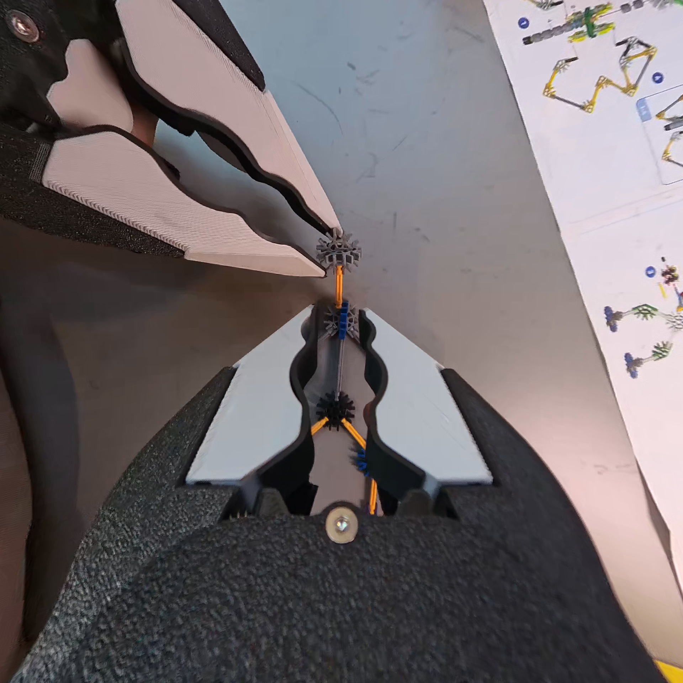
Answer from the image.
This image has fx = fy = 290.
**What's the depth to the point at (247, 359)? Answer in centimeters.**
9.9 cm

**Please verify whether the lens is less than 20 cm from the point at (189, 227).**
yes

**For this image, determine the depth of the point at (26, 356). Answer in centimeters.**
16.5 cm

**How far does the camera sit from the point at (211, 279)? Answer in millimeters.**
169 mm

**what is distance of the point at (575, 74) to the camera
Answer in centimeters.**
17.4 cm

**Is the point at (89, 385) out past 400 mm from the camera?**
no

